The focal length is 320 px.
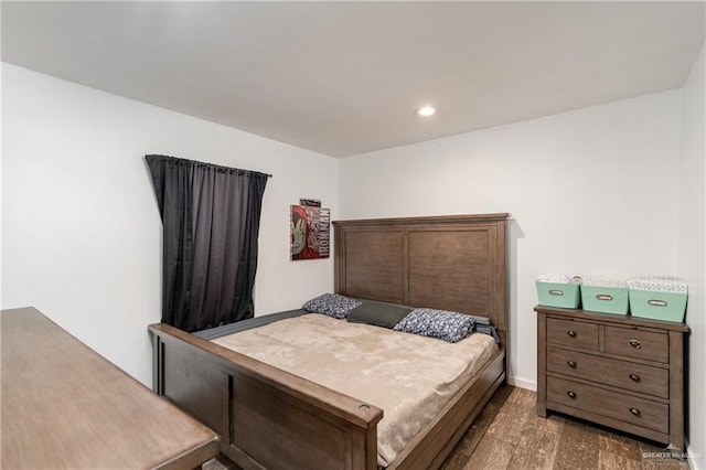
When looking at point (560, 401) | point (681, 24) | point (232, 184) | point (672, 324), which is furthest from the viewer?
point (232, 184)

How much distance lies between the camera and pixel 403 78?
83.5 inches

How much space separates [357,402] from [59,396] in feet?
3.29

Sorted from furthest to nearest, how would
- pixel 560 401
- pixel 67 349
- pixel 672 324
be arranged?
pixel 560 401, pixel 672 324, pixel 67 349

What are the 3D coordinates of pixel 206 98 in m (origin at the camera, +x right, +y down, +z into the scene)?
(-1.10, -1.03, 2.43)

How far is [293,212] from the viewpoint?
3670mm

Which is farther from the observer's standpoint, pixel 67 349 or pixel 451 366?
pixel 451 366

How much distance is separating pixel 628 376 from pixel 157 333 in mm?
3332

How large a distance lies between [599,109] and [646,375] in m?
1.98

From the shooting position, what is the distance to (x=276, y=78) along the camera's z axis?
2.12 metres

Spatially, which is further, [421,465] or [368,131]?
[368,131]

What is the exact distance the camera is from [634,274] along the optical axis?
2453 millimetres

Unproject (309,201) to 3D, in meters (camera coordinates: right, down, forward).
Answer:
(-0.52, -0.40, 3.87)

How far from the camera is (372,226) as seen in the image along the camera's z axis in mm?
3855

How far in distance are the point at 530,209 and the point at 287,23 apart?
2.49 metres

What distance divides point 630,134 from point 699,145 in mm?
734

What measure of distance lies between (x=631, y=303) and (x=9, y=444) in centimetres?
308

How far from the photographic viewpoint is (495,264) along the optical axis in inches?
117

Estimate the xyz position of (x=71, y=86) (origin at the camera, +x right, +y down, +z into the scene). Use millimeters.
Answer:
(-1901, -1001, 2170)

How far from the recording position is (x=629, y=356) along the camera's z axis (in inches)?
84.7

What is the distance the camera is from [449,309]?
3.23 meters

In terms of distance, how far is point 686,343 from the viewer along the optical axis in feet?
6.70
